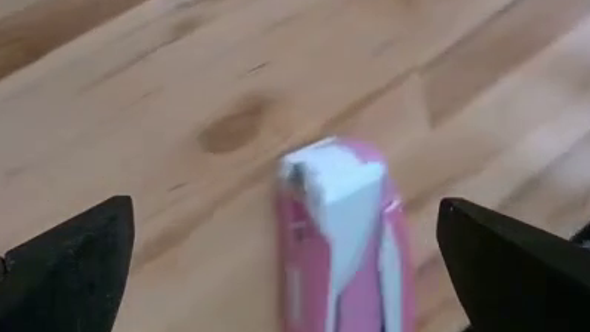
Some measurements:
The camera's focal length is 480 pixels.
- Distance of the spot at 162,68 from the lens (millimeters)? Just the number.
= 178
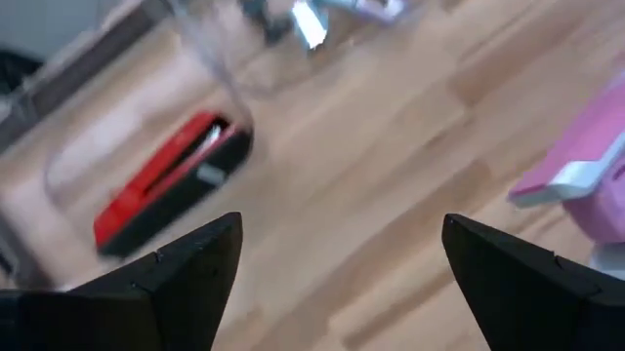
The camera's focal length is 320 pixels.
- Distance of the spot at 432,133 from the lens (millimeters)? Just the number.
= 328
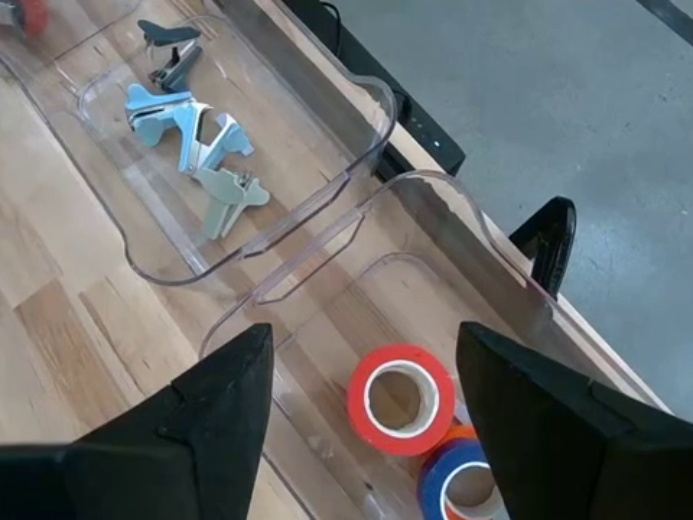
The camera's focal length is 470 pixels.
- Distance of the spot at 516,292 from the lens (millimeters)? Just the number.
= 310
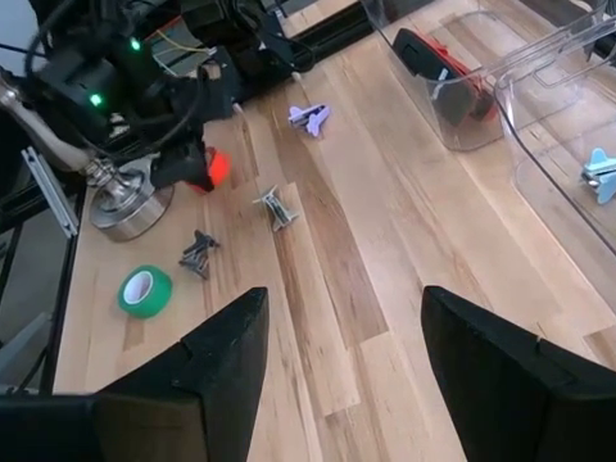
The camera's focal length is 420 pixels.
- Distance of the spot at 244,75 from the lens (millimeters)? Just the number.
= 650
